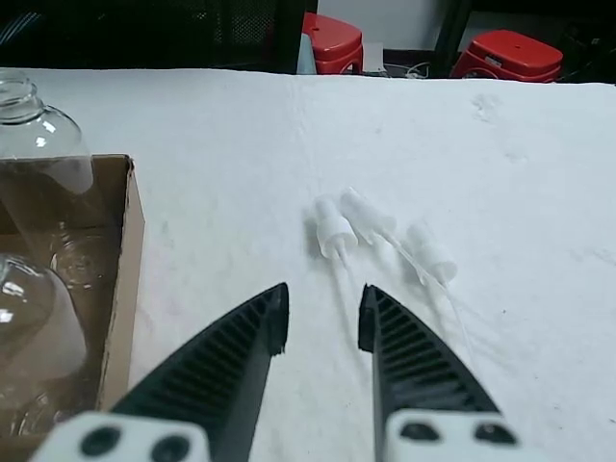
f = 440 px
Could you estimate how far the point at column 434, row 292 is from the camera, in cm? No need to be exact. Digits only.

30

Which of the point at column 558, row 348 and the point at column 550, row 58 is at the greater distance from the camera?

point at column 550, row 58

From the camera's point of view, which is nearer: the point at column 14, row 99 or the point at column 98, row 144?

point at column 14, row 99

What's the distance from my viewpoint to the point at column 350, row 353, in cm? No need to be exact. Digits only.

26

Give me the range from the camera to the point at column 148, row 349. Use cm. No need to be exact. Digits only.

25

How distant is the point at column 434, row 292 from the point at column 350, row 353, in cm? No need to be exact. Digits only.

8

